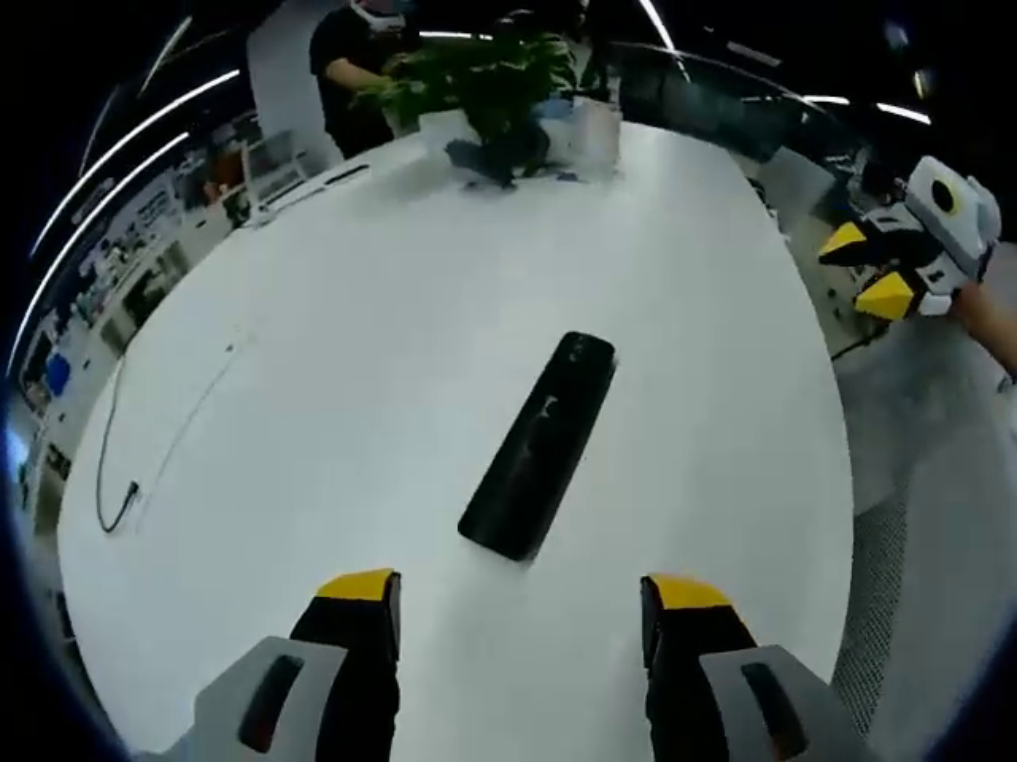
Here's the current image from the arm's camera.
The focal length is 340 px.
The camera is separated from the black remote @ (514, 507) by 16 cm.
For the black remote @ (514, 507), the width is 4 cm.
